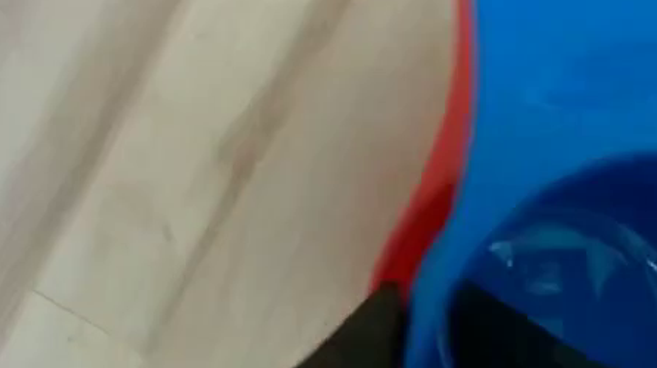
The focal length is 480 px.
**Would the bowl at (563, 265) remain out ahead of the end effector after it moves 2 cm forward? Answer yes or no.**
Yes

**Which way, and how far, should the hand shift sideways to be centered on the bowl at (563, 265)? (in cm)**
To line the gripper up with the bowl at (563, 265), it needs to move 4.6 cm right.

